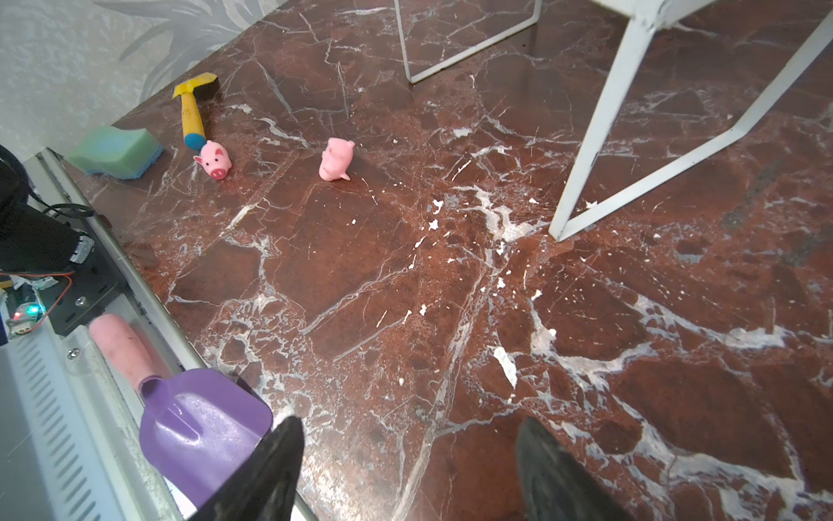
Estimate the sideways and vertical offset of the pink pig at 212,158 from the gripper's line of sight. No need to be exact.
Left 23 cm and up 3 cm.
How far should the hand move laterally to line up with the marble at 391,299? No need to be exact.
Left 1 cm.
How much reach is still needed along the approach axis to get level with the pink pig at 212,158? No need to be exact.
~32 cm.
The purple shovel at 204,427, left of the hand or right of it?
Left.
How far is it, along the gripper's heading, from the fingertips to the purple shovel at 204,427? No need to be exact.
~8 cm.
how far ahead along the gripper direction is the marble at 391,299
No need to be exact.
~15 cm.
